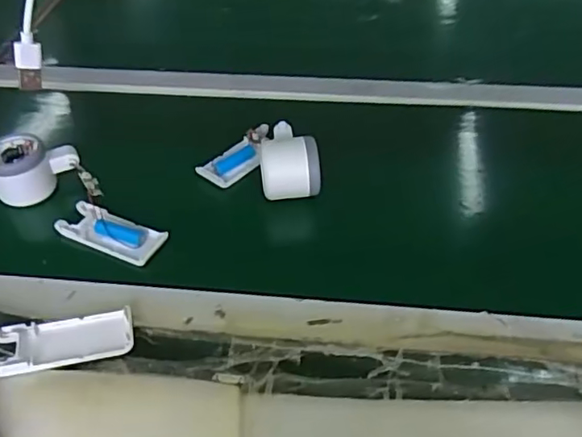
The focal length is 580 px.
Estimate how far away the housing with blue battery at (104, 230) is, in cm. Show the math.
Edge pixels: (57, 220), (153, 255)
Real span ~ 9.6 cm
Apparent span = sqrt((153 - 57)**2 + (255 - 220)**2) = 102 px
Distance from the camera = focal length * real span / apparent span = 580 * 9.6 / 102 = 54.6 cm
